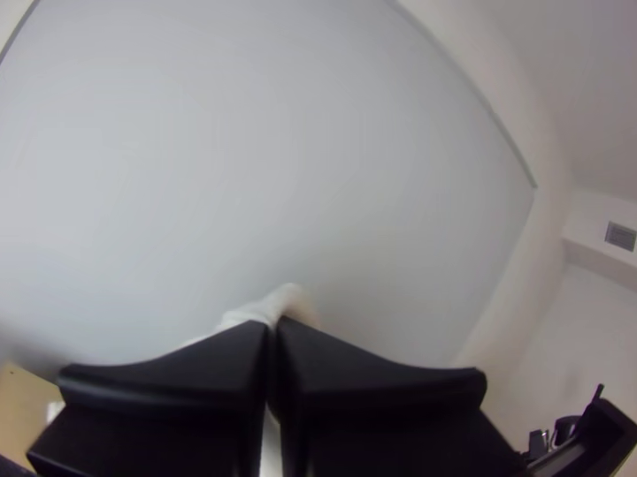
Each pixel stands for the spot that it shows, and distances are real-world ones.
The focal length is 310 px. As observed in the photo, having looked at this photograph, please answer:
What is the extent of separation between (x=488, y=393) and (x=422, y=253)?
131.3 cm

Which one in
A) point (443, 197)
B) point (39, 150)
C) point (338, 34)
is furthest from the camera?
point (443, 197)

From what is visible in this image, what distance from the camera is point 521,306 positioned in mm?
1334

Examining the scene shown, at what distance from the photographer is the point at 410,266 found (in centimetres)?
89.7

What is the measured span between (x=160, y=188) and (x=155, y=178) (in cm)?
2.4

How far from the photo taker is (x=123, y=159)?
20.86 inches

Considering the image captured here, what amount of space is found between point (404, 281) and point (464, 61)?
2.519ft

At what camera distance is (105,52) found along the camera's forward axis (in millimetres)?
449

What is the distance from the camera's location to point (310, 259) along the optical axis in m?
0.75

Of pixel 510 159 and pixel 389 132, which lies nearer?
pixel 389 132

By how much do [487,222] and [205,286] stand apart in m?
0.98

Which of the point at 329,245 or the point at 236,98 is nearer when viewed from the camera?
the point at 236,98

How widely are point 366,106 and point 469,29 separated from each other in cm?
61.4

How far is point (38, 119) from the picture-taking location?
0.42 metres

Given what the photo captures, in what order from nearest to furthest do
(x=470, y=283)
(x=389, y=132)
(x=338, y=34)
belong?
(x=338, y=34), (x=389, y=132), (x=470, y=283)

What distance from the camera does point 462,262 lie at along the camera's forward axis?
1002mm

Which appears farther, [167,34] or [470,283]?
[470,283]

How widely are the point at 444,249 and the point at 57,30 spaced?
1.25m

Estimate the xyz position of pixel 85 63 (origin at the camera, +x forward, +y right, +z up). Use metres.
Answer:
(0.435, -0.486, 0.396)

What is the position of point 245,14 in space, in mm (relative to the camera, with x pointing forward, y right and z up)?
(546, -143, 516)

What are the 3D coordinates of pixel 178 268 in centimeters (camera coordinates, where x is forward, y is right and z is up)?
(62.9, -31.1, -6.6)

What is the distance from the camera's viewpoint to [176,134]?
1.850 feet

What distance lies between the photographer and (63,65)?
16.21 inches
